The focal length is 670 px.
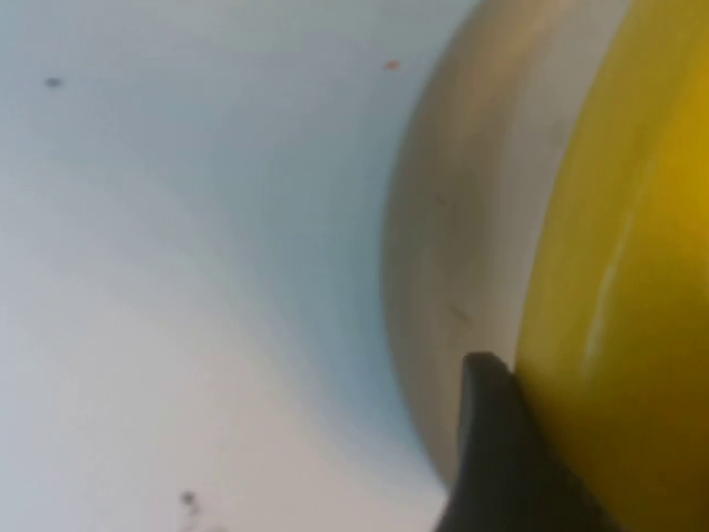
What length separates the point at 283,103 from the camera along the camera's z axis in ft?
0.663

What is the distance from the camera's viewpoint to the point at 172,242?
0.205 m

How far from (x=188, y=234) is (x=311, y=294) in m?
0.042

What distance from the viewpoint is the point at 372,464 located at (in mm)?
197

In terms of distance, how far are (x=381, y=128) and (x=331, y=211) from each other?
28mm

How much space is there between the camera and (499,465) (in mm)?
80

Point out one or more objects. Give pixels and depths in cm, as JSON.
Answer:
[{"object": "grey plate", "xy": [466, 221], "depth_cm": 19.3}]

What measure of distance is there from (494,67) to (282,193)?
0.231 feet

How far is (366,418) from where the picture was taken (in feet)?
0.646

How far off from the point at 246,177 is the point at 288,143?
0.016 m

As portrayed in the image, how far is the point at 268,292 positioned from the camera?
0.201 meters

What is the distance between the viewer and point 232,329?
202 millimetres

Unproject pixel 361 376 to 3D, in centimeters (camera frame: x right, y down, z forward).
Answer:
(0.2, 3.2, 19.7)

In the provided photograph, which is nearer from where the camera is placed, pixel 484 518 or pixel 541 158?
pixel 484 518

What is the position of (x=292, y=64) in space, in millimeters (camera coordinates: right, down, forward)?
(-18, -60, 202)

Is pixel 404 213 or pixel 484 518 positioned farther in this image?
pixel 404 213

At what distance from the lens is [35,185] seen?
21.1 cm
